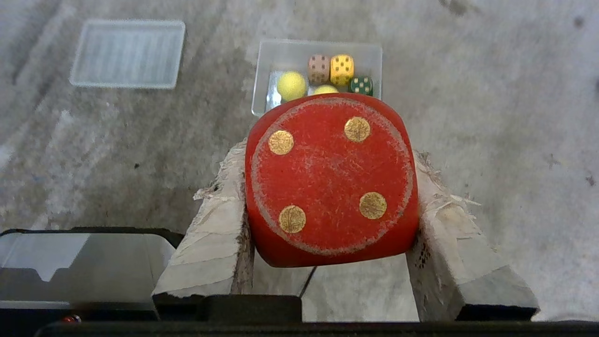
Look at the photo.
Input: How wide do my fingers need to spread to hold the dice near 342,61 in m?
Output: about 0.052 m
Input: Where along the depth axis is the dice near 342,61, counting from the camera in m?
Output: about 0.664 m
